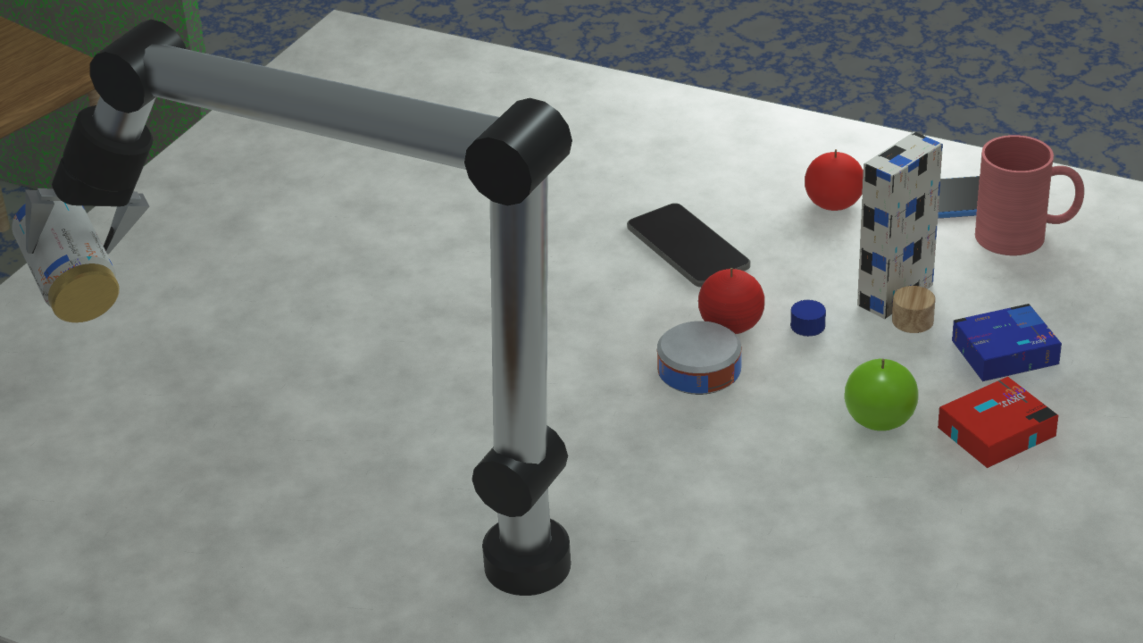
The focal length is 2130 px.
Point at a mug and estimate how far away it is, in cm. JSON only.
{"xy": [1019, 195], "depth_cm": 225.6}
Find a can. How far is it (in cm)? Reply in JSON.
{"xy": [699, 357], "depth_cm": 212.2}
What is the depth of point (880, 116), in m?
4.079
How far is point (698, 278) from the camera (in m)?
2.279
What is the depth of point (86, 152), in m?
1.909
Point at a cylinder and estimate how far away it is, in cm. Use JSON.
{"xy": [913, 309], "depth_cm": 218.0}
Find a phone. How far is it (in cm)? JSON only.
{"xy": [687, 243], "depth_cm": 233.4}
